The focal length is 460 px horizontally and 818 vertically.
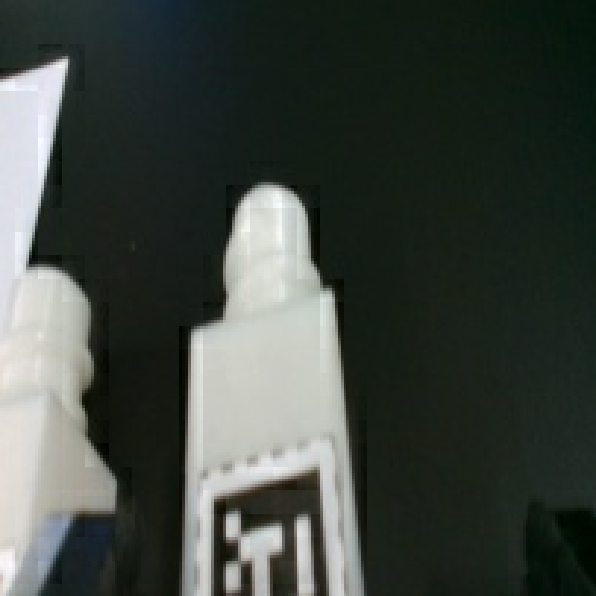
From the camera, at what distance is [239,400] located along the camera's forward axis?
0.086 m

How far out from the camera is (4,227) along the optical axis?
0.525 ft

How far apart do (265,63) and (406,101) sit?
0.051 m

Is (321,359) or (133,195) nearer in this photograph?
(321,359)

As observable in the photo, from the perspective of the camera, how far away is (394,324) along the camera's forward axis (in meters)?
0.122

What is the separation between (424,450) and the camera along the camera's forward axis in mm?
109

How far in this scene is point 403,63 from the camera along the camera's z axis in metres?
0.155

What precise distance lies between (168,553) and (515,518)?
0.260 feet

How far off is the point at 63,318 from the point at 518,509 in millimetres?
109

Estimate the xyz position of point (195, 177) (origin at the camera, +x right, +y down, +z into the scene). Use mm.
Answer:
(-34, -22, 153)

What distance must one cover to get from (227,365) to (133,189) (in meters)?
0.083

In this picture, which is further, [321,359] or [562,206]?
[562,206]

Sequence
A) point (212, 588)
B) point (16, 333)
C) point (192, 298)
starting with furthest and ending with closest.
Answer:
point (192, 298), point (16, 333), point (212, 588)

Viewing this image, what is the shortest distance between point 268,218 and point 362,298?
0.031 metres

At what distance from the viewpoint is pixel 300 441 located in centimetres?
8.1

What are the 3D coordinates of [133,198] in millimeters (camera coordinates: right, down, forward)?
(-55, -19, 155)

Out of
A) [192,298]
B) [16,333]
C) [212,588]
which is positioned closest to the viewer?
[212,588]

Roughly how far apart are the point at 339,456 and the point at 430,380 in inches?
1.76

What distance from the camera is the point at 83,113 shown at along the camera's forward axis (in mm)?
174

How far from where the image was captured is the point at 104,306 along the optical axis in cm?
14.1

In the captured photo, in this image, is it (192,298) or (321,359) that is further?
(192,298)

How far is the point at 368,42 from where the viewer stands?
161 millimetres

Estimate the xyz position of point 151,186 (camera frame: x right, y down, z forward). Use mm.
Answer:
(-49, -21, 155)
